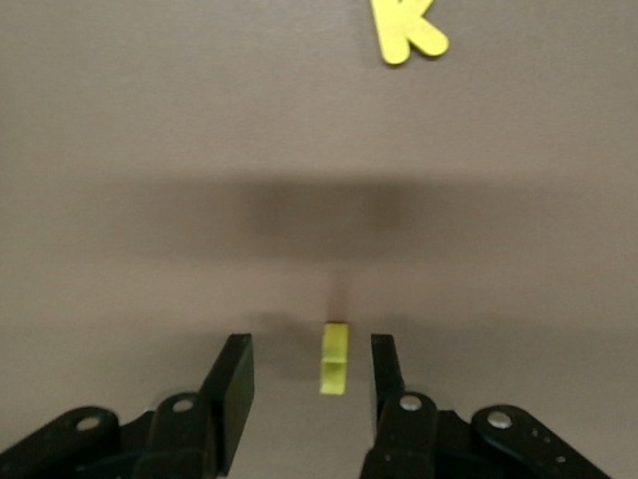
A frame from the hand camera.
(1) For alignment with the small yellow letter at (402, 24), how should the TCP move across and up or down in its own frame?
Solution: right by 0.031 m, up by 0.111 m
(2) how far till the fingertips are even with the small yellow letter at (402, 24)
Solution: 0.012 m
